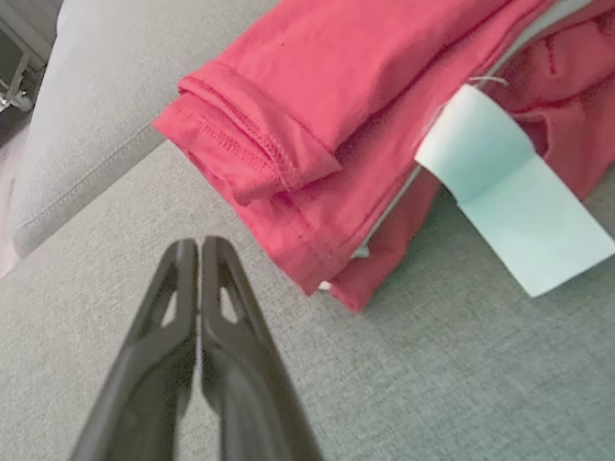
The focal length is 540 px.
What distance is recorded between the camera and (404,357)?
17.5cm

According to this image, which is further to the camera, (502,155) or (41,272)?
(41,272)

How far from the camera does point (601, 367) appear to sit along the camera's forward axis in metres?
0.152

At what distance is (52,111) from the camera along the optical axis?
0.724 metres

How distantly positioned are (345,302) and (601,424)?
2.94 inches

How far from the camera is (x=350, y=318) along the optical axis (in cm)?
19.2

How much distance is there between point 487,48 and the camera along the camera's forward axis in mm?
166

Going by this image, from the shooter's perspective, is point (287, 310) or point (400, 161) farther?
point (287, 310)

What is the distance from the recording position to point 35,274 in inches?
13.69

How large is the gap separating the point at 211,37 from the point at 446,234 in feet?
1.510

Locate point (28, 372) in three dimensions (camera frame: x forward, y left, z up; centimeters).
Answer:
(26.6, 14.7, -7.6)

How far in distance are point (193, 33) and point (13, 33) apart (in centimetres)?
322.5

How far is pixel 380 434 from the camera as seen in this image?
0.537 feet

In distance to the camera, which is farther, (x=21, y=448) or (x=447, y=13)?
(x=21, y=448)

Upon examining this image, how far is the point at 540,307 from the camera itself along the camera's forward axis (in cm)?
16.7

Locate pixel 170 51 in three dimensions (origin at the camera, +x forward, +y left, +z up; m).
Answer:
(0.598, 0.155, 0.207)

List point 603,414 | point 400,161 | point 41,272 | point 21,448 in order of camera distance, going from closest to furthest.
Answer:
point 603,414, point 400,161, point 21,448, point 41,272

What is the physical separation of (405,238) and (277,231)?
0.042 meters

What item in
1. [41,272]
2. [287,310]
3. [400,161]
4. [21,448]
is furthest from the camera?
[41,272]

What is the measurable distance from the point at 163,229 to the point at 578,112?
0.650ft

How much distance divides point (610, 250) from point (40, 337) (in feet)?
0.864

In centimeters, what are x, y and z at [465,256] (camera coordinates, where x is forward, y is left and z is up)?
(18.8, -4.9, -0.8)

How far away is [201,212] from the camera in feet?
0.927
